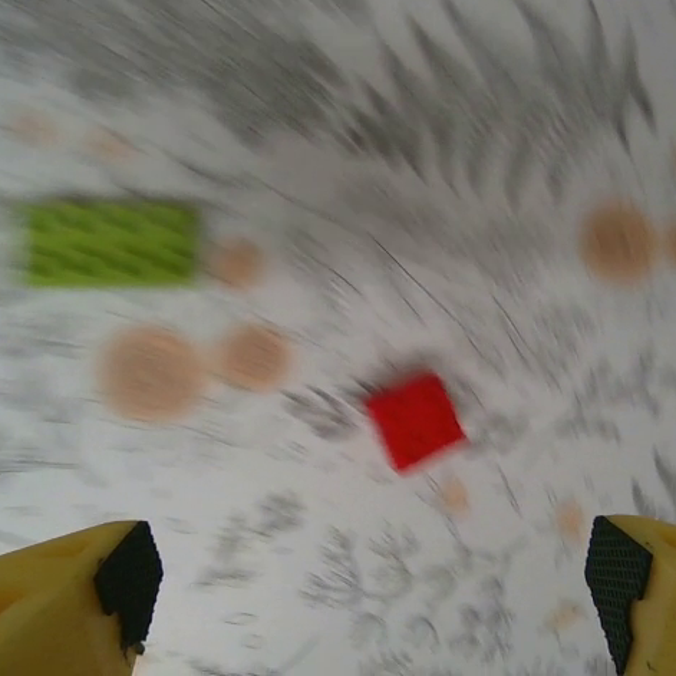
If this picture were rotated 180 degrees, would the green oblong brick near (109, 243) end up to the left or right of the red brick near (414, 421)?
right
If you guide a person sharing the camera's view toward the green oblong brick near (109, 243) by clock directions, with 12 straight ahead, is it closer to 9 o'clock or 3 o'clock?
9 o'clock
